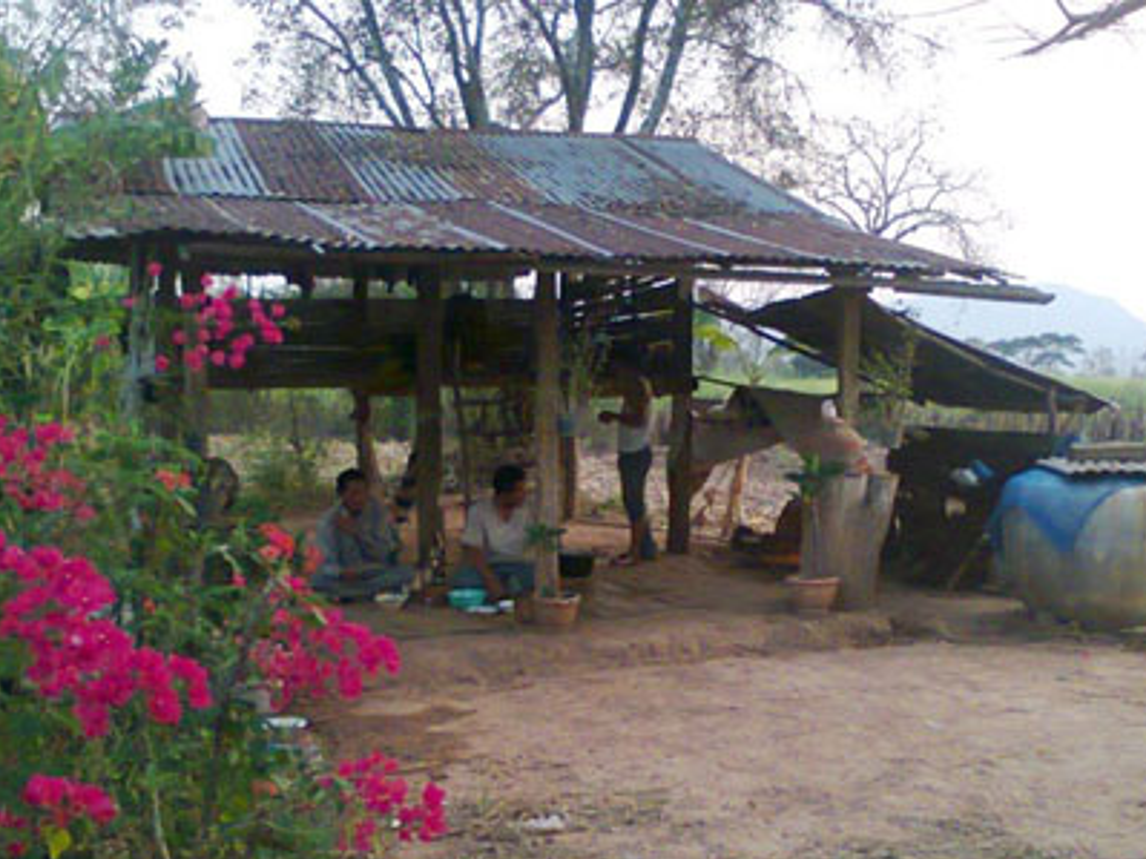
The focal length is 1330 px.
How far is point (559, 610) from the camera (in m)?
8.156
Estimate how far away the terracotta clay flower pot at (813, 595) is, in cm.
860.2
